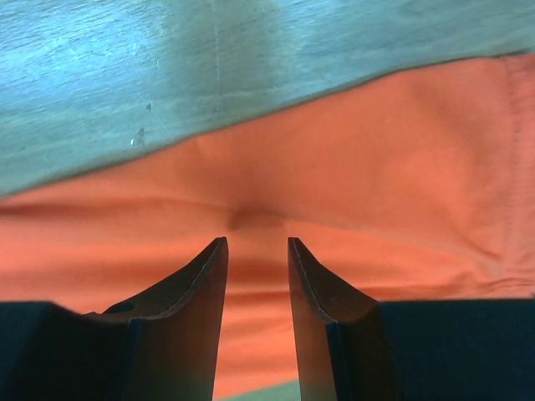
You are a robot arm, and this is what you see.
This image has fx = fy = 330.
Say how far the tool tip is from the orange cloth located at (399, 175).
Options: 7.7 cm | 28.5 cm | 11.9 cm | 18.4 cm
7.7 cm
